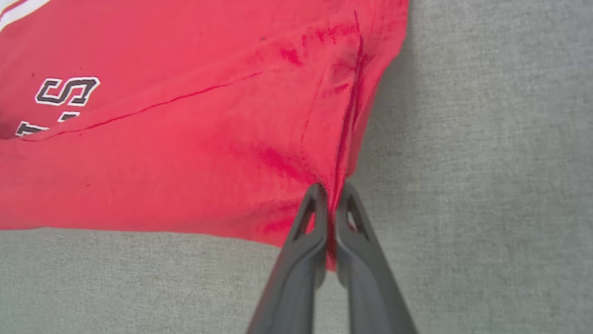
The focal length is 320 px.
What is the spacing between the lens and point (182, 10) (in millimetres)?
238

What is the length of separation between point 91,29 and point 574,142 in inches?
13.42

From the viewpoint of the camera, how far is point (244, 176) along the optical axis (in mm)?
189

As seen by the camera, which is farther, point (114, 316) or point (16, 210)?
point (16, 210)

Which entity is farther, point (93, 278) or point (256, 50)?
point (93, 278)

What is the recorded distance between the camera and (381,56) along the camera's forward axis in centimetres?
16.6

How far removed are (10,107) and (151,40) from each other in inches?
6.49

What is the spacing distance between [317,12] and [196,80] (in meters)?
0.09

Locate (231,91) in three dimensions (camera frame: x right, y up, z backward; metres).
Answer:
(-0.039, 0.046, -0.202)

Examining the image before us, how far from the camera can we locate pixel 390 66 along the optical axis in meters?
0.17

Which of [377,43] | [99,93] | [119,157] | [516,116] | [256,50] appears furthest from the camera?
[99,93]

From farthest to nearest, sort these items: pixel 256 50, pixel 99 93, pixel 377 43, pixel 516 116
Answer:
1. pixel 99 93
2. pixel 256 50
3. pixel 377 43
4. pixel 516 116

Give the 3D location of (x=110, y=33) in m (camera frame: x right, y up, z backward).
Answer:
(-0.146, 0.105, -0.265)

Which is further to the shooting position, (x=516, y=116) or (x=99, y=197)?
(x=99, y=197)

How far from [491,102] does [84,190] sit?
0.857 feet

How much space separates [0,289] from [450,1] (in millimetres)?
419

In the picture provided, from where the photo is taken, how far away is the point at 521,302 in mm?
131

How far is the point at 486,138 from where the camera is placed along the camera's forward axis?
0.14 metres

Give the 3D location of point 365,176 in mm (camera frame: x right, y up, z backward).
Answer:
(36, -5, -165)

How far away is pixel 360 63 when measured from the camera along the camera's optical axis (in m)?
0.17

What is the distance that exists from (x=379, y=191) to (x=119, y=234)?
183 mm

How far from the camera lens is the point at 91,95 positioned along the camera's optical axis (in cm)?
25.8

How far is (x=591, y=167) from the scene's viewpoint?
0.13 meters
